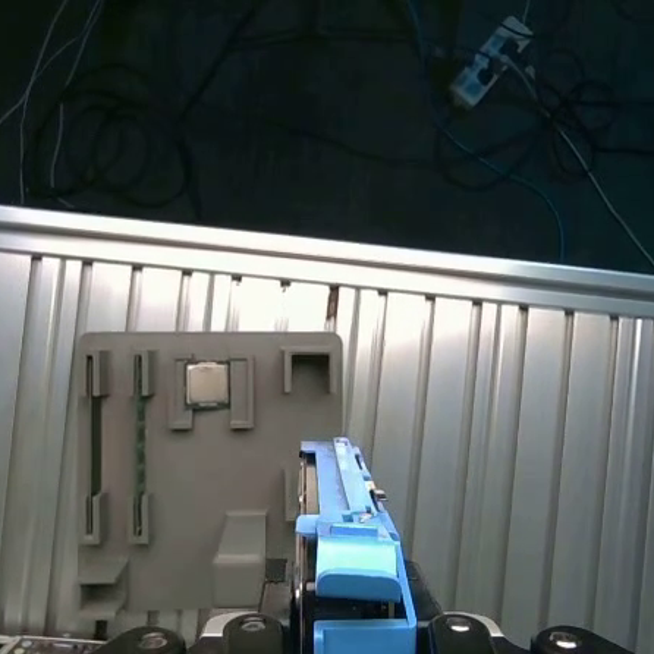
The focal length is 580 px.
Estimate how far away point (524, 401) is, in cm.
48.4
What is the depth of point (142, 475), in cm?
44.9
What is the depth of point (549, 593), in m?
0.480
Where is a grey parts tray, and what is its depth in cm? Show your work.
Position in the image: (197, 418)
Opposite edges: (207, 333), (207, 607)
Apparent span = 607 - 333 = 274 px
Actual span ≈ 21.7 cm
Depth = focal length · actual span / apparent span = 580 · 21.7 / 274 = 45.9 cm
